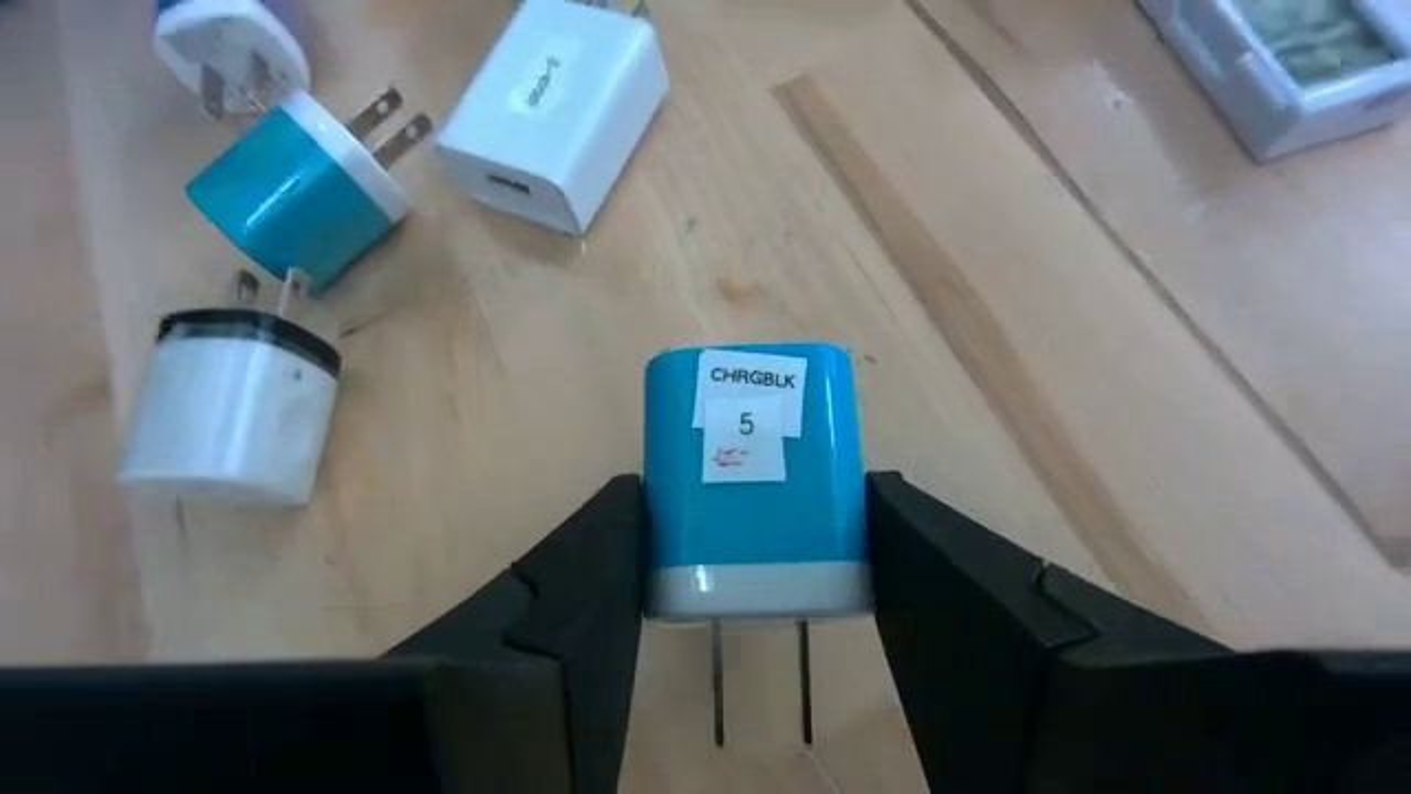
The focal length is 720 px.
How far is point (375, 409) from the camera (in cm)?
16.5
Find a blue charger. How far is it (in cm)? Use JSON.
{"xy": [750, 477], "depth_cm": 10.3}
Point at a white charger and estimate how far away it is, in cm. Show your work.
Position in the image: (552, 111)
Endpoints: (484, 64), (632, 151)
Span in pixels = √((632 - 484)² + (151 - 64)²) = 172 px
True span ≈ 3.8 cm
Distance from the camera = focal length · true span / span in pixels = 720 · 3.8 / 172 = 15.9 cm
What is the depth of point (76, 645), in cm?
15.4
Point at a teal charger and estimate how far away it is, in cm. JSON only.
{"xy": [292, 188], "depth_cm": 15.5}
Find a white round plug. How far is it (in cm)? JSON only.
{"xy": [232, 406], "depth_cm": 14.0}
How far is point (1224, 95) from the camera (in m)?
0.159
